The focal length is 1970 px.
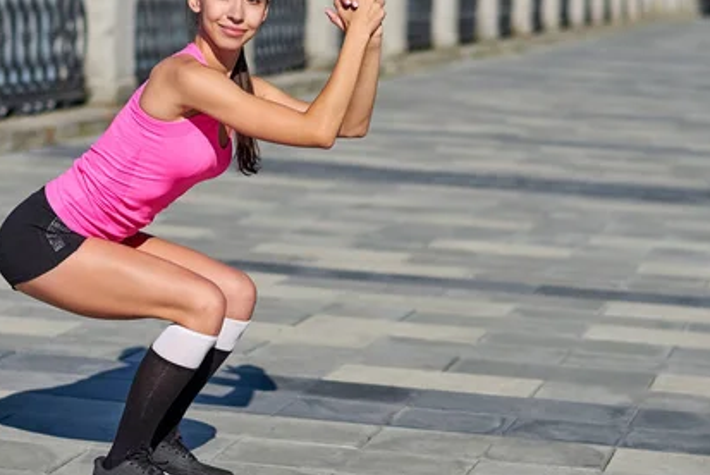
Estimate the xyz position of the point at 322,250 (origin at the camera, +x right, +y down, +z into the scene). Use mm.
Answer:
(-159, 63, 9621)

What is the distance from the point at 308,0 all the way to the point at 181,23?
13.5 ft

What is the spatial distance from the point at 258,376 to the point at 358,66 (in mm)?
2285

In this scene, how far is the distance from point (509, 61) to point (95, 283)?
23528 millimetres

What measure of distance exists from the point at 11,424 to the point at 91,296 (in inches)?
43.8

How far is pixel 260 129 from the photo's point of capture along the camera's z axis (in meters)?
4.69

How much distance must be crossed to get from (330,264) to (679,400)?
2.92 metres

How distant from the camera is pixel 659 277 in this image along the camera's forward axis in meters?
9.25

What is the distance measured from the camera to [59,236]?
4935mm

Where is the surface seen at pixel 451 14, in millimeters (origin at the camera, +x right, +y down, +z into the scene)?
(1389, -3212, 28396)

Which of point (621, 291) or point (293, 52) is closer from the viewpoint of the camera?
point (621, 291)

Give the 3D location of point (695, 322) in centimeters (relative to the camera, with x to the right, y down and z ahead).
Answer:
(141, 35, 814)

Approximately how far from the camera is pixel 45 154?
44.0 ft

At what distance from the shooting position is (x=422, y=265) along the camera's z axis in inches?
368

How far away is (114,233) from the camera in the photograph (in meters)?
5.02

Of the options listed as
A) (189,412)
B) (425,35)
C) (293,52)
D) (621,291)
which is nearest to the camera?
(189,412)

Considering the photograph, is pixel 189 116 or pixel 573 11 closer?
pixel 189 116

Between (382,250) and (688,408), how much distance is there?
3.42m

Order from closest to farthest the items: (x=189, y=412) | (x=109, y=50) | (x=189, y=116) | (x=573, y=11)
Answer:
(x=189, y=116) < (x=189, y=412) < (x=109, y=50) < (x=573, y=11)

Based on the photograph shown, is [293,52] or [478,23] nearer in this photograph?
[293,52]

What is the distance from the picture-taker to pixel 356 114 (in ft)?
16.4

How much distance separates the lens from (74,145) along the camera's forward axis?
14.0 meters

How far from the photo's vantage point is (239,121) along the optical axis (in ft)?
15.4
